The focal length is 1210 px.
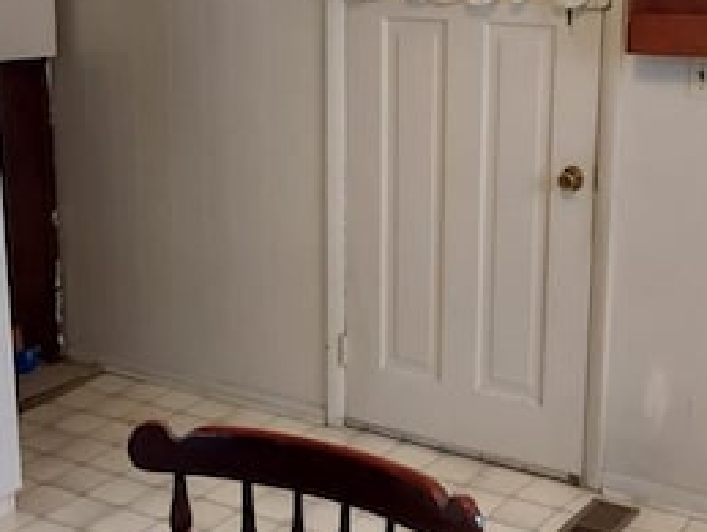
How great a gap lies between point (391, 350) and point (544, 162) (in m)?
0.81

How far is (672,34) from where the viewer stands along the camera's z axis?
9.56ft

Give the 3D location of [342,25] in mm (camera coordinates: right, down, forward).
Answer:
(-32, -715, 3543)

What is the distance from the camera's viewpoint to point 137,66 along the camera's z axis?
4.01m

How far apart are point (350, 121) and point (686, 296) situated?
1121mm

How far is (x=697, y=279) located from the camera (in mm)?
3123

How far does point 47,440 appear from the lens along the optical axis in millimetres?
3826

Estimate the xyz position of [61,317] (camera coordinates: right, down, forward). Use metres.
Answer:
(-1.08, 0.19, 4.51)

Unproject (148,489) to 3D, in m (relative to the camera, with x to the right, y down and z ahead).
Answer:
(-0.58, 0.63, 3.47)

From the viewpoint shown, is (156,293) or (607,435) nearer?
(607,435)

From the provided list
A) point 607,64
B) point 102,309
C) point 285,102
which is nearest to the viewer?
point 607,64

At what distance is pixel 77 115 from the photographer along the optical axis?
4223mm

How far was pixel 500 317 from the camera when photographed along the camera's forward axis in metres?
3.50

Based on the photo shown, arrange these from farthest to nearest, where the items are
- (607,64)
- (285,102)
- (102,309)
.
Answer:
(102,309), (285,102), (607,64)

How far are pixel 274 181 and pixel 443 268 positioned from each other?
639 millimetres

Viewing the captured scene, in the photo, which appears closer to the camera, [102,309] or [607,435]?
[607,435]

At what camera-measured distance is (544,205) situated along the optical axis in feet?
10.9

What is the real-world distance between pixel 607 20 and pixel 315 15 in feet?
3.06

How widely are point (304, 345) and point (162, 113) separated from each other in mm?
903

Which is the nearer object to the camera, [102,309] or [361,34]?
[361,34]

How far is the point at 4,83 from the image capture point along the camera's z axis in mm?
4124

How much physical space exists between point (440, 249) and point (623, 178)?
0.62 metres

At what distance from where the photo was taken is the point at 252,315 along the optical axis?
4008 millimetres
